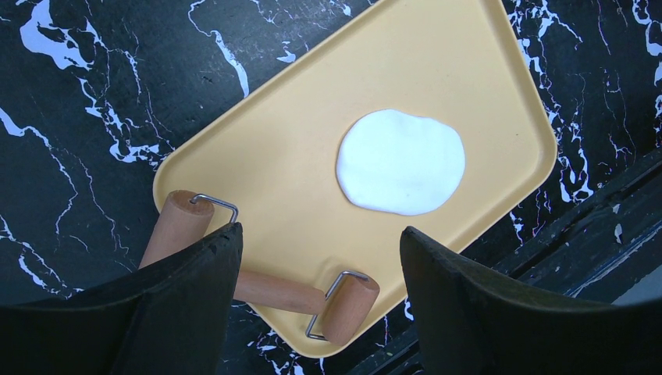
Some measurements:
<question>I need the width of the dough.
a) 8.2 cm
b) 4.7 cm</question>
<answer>a)</answer>
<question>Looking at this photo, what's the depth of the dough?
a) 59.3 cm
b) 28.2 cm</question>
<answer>b)</answer>
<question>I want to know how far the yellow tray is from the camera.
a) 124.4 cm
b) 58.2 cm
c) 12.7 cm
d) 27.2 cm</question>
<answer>d)</answer>
